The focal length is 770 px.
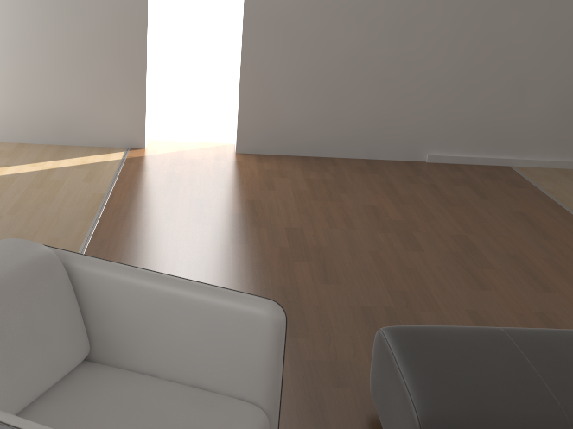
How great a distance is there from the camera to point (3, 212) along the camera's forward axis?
4.32 m

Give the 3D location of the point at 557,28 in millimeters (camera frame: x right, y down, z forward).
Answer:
(2028, -1398, 5811)

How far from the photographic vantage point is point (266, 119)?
5.86 meters

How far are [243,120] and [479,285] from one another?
2.58m

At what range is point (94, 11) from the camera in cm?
548

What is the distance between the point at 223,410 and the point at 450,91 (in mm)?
4392

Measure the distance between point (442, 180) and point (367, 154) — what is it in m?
0.69

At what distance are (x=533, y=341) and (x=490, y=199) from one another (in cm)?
275

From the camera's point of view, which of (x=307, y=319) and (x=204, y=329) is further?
(x=307, y=319)

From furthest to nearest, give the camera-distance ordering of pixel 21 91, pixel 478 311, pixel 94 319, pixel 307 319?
pixel 21 91 → pixel 478 311 → pixel 307 319 → pixel 94 319

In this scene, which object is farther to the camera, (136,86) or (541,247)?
(136,86)

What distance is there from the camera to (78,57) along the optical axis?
558cm

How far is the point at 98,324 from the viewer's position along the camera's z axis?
219 centimetres

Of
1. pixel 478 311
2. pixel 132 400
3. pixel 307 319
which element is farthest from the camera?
pixel 478 311

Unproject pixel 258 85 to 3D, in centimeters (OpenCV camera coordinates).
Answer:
(-21, -98, 577)

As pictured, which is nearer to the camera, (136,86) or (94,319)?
(94,319)

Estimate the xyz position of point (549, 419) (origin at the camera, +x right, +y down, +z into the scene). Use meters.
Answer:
(0.72, 0.56, 2.19)

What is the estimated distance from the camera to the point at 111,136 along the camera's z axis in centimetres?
580

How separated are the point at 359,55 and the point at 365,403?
3506 mm

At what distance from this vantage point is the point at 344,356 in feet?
10.2

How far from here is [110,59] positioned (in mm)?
5603

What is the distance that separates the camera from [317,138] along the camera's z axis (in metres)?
5.94

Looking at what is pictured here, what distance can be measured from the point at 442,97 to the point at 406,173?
2.29ft
